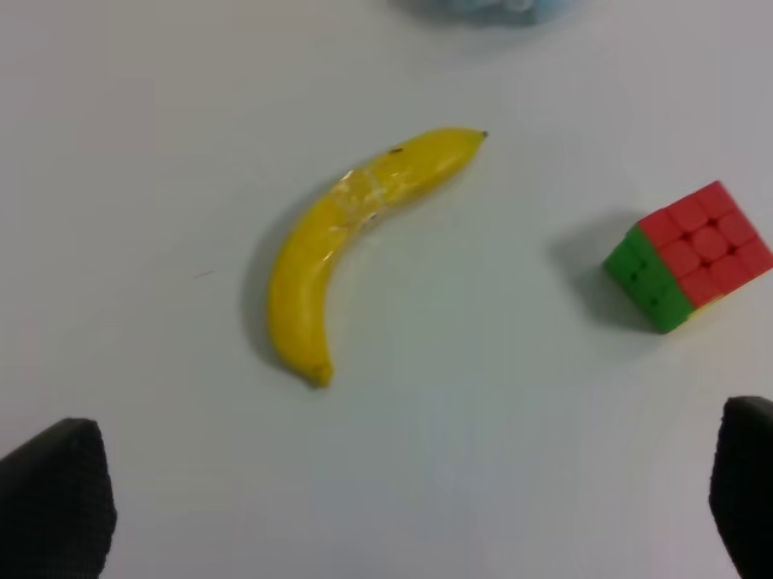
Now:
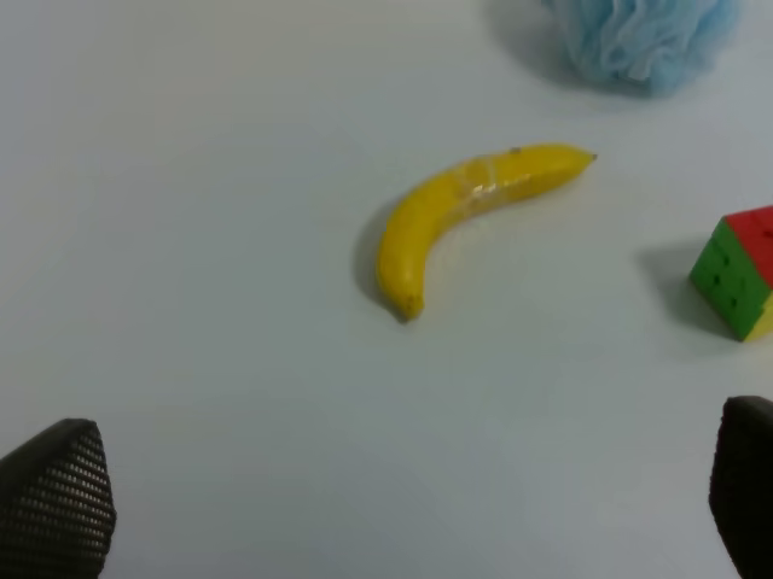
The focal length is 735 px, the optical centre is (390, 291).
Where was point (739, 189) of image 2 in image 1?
[644, 137]
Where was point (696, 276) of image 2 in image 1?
[610, 266]
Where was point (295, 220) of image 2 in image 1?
[160, 281]
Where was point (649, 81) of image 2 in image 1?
[531, 10]
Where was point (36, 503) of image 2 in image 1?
on the gripper
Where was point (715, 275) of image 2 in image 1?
[632, 273]
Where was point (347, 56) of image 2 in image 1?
[168, 24]
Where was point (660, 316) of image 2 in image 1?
[579, 319]
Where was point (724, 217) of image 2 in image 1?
[636, 222]
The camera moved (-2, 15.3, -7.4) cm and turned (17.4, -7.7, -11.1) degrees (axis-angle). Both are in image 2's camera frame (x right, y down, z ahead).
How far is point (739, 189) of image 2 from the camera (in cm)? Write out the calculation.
Match in image 1: (644, 137)
Lens distortion: small
With the camera's turn undone = (644, 137) rotated by (-17.4, 7.7, 11.1) degrees = (763, 424)
Parallax in y = 424 - 189 = 235 px
Pixels from centre = 424 - 291 = 133 px
Depth = (focal length × move down - pixels from centre × move ahead) / parallax = (735 × 15.3 - 133 × (-7.4)) / 235 = (11245.5 - (-984.2)) / 235 = 12229.7 / 235 = 52.0 cm
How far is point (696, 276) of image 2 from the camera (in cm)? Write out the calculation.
Match in image 1: (610, 266)
Lens distortion: small
With the camera's turn undone = (610, 266) rotated by (-17.4, 7.7, 11.1) degrees = (714, 557)
Parallax in y = 557 - 276 = 281 px
Pixels from centre = 557 - 291 = 266 px
Depth = (focal length × move down - pixels from centre × move ahead) / parallax = (735 × 15.3 - 266 × (-7.4)) / 281 = (11245.5 - (-1968.4)) / 281 = 13213.9 / 281 = 47.0 cm
